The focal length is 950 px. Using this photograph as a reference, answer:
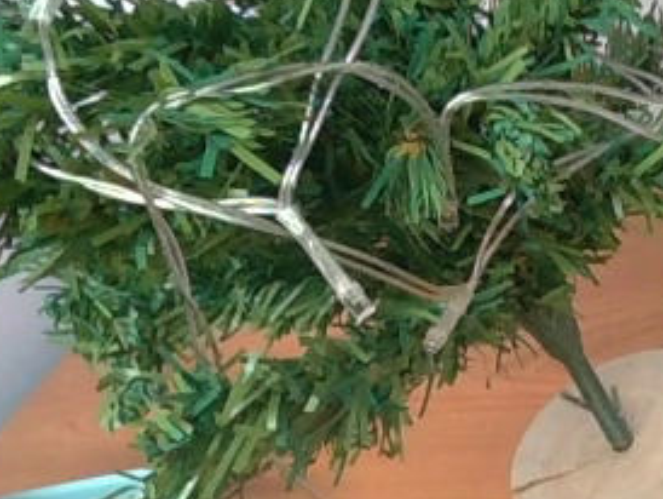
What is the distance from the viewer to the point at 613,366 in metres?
0.38

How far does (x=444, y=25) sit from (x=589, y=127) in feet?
0.13

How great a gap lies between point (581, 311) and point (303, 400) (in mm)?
327

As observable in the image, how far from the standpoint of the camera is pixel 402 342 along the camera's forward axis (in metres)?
0.22

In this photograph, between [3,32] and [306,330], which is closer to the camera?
[3,32]

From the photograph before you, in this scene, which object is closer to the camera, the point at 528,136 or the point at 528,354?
the point at 528,136

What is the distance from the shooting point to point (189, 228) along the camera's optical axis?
19.5 centimetres

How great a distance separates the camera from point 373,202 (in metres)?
0.21

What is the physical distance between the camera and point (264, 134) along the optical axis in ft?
0.56

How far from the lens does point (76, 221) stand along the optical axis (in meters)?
0.21

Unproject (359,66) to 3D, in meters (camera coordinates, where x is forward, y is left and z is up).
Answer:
(0.174, -0.005, 0.033)

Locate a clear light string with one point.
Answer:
[301, 161]

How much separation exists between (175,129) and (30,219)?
4.9cm

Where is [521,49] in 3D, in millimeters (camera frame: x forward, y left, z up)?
(182, -37, 39)

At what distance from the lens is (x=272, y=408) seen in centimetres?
20.1

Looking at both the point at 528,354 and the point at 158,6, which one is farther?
the point at 528,354

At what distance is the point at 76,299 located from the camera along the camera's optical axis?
0.971ft
